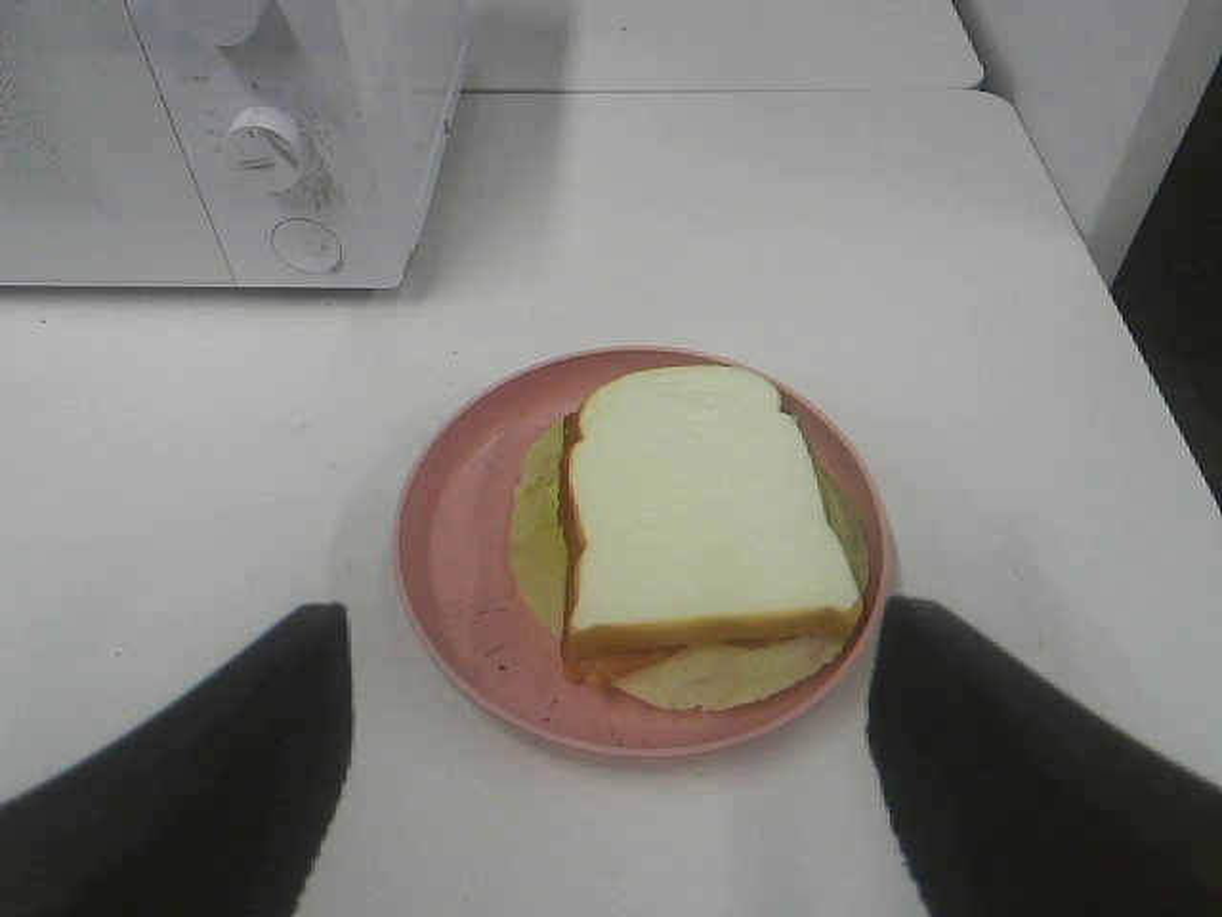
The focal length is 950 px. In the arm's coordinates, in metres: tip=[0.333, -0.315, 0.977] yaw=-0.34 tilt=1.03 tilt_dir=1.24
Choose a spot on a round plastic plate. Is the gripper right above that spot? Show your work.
Round plastic plate: pixel (449, 574)
Where the gripper would land: below the picture
Error right in the picture ≈ -0.065 m
Error up in the picture ≈ 0.155 m
Picture right, in the arm's axes = (cos(yaw), sin(yaw)) = (cos(-0.34), sin(-0.34)) = (0.943, -0.333)
Picture up, in the arm's axes = (-sin(yaw), cos(yaw)) = (0.333, 0.943)
Move = error right × picture right + error up × picture up = -0.065 × (0.943, -0.333) + 0.155 × (0.333, 0.943) = (-0.010, 0.168) m
Goal = tip + move = (0.333, -0.315) + (-0.010, 0.168) = (0.323, -0.147) m
Length of the move = √((-0.010)² + 0.168²) = 0.168 m
Lined up (within 0.02 m)? 0.168 ≥ 0.02, so no
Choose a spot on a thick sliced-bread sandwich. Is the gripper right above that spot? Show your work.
Thick sliced-bread sandwich: pixel (697, 497)
Where the gripper would land: below the picture
Error right in the picture ≈ 0.039 m
Error up in the picture ≈ 0.162 m
Picture right, in the arm's axes = (cos(yaw), sin(yaw)) = (cos(-0.34), sin(-0.34)) = (0.943, -0.333)
Picture up, in the arm's axes = (-sin(yaw), cos(yaw)) = (0.333, 0.943)
Move = error right × picture right + error up × picture up = 0.039 × (0.943, -0.333) + 0.162 × (0.333, 0.943) = (0.091, 0.140) m
Goal = tip + move = (0.333, -0.315) + (0.091, 0.140) = (0.424, -0.175) m
Length of the move = √(0.091² + 0.140²) = 0.167 m
Lined up (within 0.02 m)? 0.167 ≥ 0.02, so no
